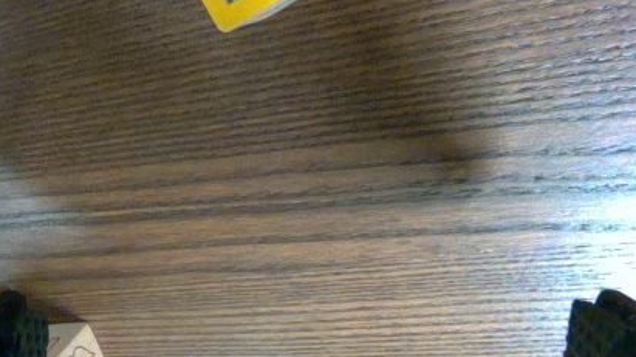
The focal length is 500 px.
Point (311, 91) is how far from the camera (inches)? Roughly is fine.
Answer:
5
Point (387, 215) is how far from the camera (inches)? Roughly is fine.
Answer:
5
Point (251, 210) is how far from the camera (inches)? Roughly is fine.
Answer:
6
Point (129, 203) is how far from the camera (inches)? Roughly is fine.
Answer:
6
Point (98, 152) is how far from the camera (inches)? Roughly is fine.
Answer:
6
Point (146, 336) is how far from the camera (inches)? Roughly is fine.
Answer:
7
